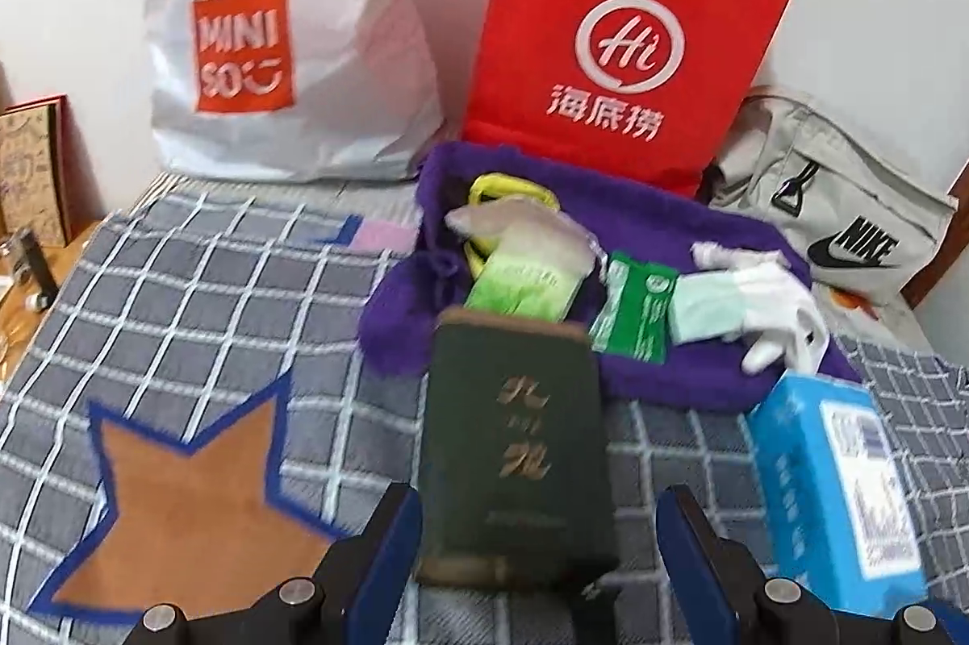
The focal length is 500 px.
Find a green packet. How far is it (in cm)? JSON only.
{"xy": [629, 326], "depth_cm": 33.0}
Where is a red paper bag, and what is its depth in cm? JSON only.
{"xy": [629, 28], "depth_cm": 31.1}
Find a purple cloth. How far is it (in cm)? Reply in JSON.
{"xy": [638, 221], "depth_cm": 42.6}
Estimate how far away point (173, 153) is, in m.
0.302
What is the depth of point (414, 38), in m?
0.299
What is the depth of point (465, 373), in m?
0.211
